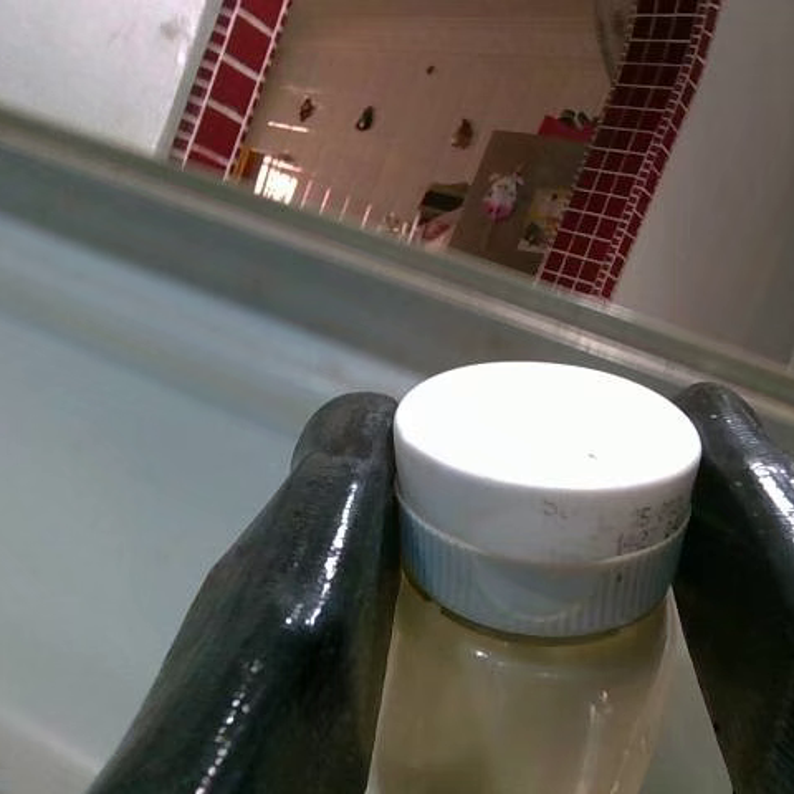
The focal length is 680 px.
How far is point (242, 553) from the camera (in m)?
0.064
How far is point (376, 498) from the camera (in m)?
0.071
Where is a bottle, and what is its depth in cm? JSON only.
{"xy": [546, 511], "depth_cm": 6.7}
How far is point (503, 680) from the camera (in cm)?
7.6
